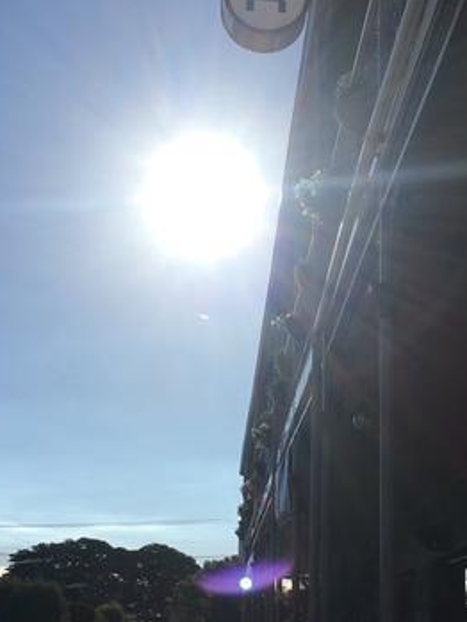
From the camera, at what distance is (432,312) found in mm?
8301

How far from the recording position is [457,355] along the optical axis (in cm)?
919

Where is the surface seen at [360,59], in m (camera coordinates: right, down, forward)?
(1.14, -2.23, 10.12)

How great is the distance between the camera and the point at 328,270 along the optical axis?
11.2 meters

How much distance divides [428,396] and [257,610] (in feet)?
89.6

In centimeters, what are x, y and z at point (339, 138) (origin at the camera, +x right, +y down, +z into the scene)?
(105, -170, 1118)

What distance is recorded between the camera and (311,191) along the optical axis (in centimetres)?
1112

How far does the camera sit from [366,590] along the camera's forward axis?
618 inches

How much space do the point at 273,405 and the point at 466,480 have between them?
12.2 m

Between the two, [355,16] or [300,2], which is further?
[355,16]

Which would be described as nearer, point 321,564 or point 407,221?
point 407,221

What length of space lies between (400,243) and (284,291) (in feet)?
51.3

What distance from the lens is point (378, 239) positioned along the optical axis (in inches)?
304

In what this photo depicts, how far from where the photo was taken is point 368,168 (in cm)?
830

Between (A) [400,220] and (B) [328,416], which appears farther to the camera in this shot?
(B) [328,416]

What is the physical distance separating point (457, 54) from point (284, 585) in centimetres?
1711

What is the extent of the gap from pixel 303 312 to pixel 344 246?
13.8 feet

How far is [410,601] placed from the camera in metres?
17.1

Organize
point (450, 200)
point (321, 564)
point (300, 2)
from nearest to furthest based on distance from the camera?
point (450, 200)
point (300, 2)
point (321, 564)

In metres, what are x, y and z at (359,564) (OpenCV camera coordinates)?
(1.79, 3.60, 15.67)

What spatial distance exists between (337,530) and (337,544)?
0.65 ft

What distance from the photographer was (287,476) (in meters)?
19.3

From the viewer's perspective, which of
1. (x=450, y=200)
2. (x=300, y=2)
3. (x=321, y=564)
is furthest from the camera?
(x=321, y=564)
